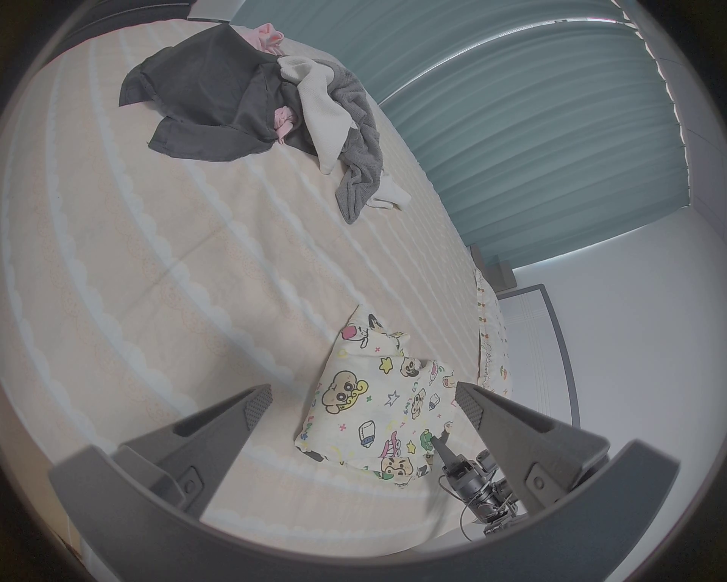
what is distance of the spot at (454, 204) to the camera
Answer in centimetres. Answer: Roughly 131.8 centimetres.
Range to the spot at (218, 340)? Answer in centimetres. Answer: Maybe 14.8 centimetres.
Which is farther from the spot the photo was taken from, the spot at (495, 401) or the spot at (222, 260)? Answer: The spot at (222, 260) sits farther back.
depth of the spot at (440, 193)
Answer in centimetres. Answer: Around 129.9 centimetres.
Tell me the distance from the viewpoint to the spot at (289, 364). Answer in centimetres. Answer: Maybe 19.3 centimetres.
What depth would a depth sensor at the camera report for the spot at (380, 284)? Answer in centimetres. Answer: The depth is 35.0 centimetres.
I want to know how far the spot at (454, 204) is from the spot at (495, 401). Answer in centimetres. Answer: I get 157.0 centimetres.
